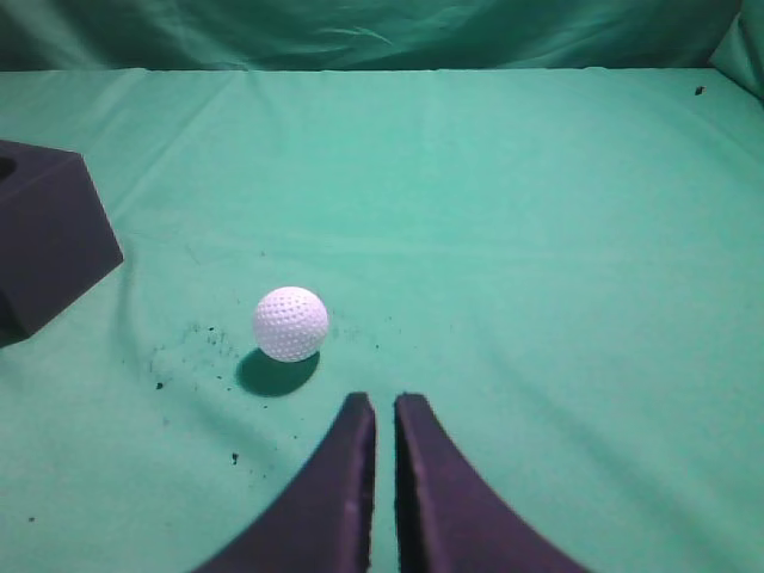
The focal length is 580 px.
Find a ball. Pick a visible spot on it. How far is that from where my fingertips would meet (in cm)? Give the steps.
Where the fingertips would meet: pixel (379, 387), depth ≈ 12.1 cm
Ball: pixel (293, 324), depth ≈ 29.0 cm
Ahead = object depth - fingertip depth = 29.0 - 12.1 = 16.9 cm
Right of the fingertips ≈ -4.4 cm
Down from the fingertips ≈ 0.4 cm
Total distance = √(ahead² + right² + down²) = √(16.9² + (-4.4)² + 0.4²) = 17.5 cm
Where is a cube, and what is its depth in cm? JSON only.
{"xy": [48, 245], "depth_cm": 33.9}
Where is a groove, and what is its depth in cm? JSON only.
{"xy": [7, 171], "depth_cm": 34.4}
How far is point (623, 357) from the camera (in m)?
0.299
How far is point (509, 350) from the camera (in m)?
0.308
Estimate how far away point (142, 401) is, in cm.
29.7
